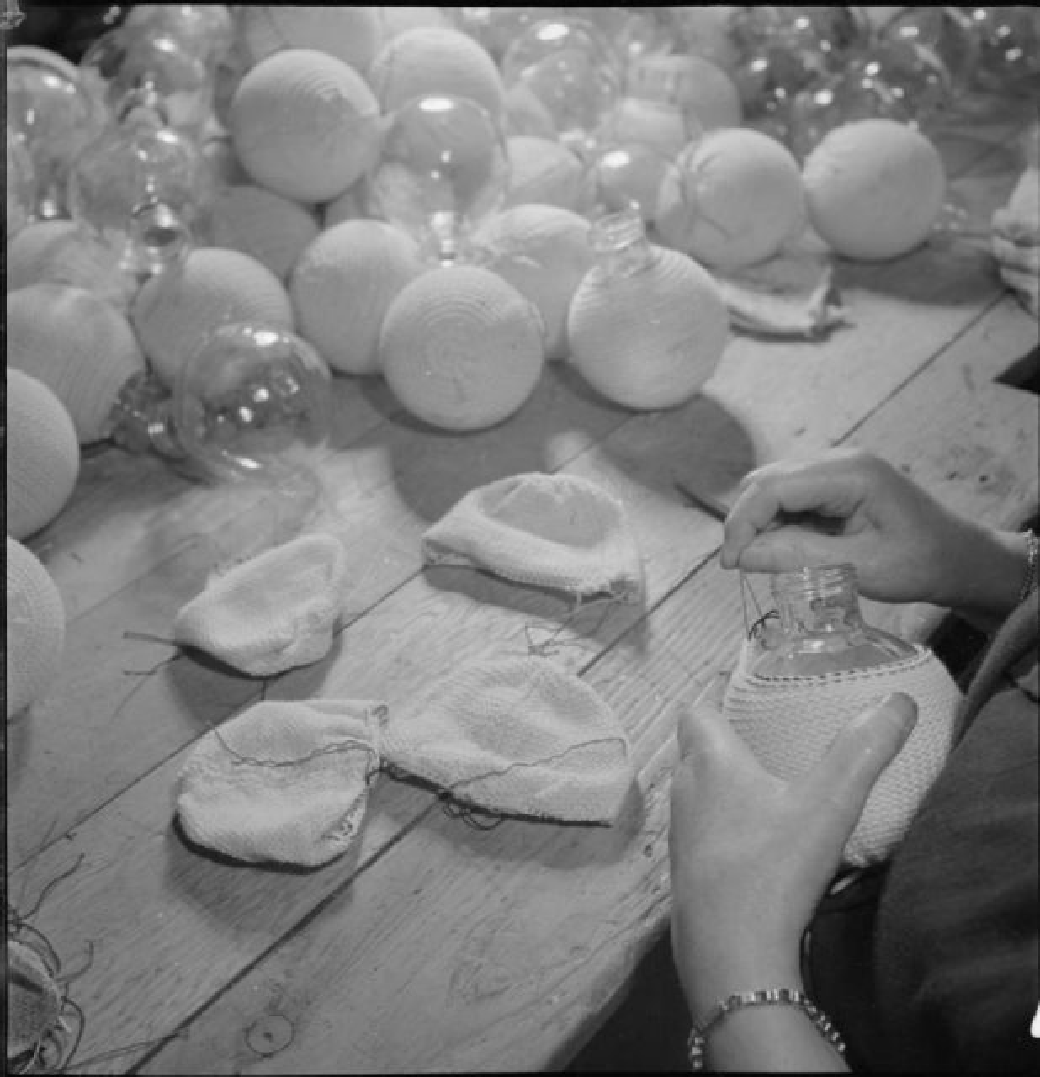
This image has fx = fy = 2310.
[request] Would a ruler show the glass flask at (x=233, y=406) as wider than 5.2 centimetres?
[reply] yep
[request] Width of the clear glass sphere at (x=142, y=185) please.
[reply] 10 centimetres
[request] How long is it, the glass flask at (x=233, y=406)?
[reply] 14 centimetres
